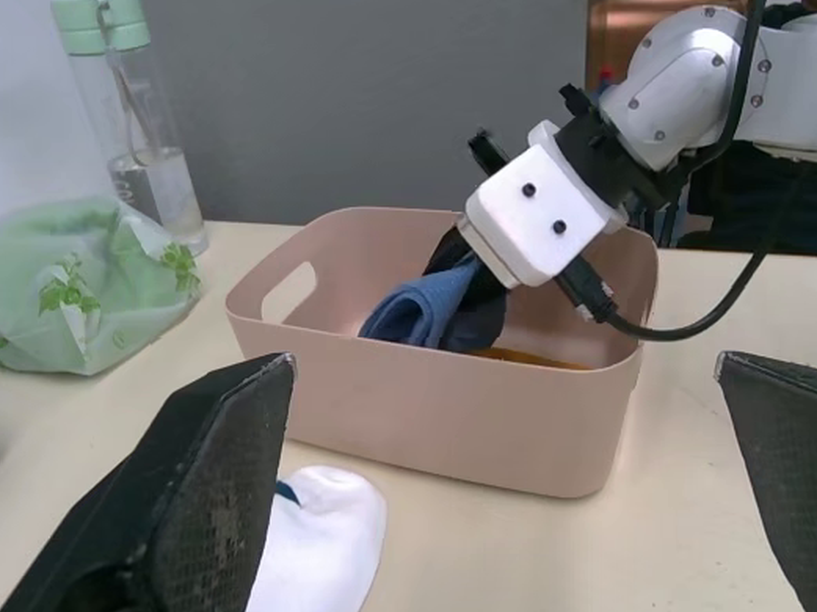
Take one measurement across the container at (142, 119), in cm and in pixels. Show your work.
True span ~ 6.9 cm
Opposite edges: (96, 134), (169, 111)
Apparent span = sqrt((169 - 96)**2 + (134 - 111)**2) = 77 px
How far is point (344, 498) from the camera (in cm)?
33.1
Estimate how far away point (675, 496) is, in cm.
32.5
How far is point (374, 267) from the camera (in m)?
0.478
